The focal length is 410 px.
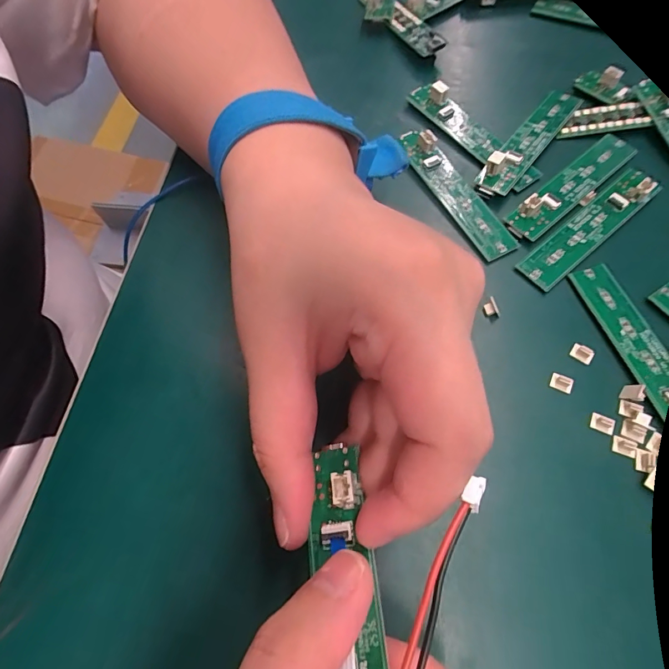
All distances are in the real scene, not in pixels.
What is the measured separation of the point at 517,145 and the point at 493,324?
9.7 centimetres

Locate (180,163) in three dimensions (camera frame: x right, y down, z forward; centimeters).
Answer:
(-7.8, -8.6, 20.9)

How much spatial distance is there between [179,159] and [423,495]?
0.196m

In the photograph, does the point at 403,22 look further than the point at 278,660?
Yes

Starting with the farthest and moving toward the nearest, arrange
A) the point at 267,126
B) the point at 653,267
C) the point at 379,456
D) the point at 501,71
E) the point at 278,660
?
1. the point at 501,71
2. the point at 653,267
3. the point at 267,126
4. the point at 379,456
5. the point at 278,660

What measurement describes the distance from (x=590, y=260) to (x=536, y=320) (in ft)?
0.128

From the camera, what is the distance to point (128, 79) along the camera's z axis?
0.208 meters

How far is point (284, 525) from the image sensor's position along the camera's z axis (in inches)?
4.38

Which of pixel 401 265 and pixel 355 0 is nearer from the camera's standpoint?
pixel 401 265

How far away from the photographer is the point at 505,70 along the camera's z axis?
23.3cm

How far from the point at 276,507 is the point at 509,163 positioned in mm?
183

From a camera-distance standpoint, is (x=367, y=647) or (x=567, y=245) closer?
(x=367, y=647)

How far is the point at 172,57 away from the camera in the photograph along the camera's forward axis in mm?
173

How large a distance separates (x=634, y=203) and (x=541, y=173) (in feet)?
0.140

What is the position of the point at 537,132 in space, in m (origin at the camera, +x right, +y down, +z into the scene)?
(0.102, -0.101, 0.208)

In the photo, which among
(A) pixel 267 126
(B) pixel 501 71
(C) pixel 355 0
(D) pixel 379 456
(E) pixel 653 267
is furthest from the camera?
(C) pixel 355 0

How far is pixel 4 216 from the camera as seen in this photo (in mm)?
146

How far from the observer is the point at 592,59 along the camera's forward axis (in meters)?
0.220

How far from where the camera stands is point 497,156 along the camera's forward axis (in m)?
0.193

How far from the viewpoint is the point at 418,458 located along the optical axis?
9.0cm

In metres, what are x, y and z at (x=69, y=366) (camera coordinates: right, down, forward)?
(-0.132, 0.016, 0.207)

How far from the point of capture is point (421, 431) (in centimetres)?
8.9

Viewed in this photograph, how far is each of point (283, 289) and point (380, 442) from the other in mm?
47
